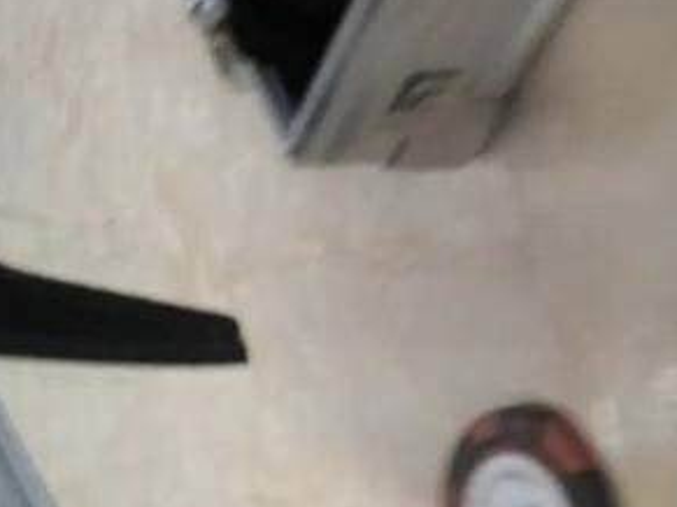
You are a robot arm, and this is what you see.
The point at (526, 156) appears at a camera distance of 17 cm.
From the camera's viewpoint, the closer of the point at (238, 273) and the point at (392, 68) is the point at (392, 68).
The distance between the lens and the point at (345, 110) is 16 cm.
Relative to the camera, the point at (561, 129) sits at a depth of 17 cm.
The point at (29, 454) lies at roughly 41 cm from the camera.
As the crow flies, the point at (29, 454) to the point at (238, 273) is 19 cm.
In the real scene, the point at (396, 231) and the point at (392, 68) are separated by 5 cm, point to point.
From the viewpoint of this photo, the point at (396, 231) is 21 cm away.
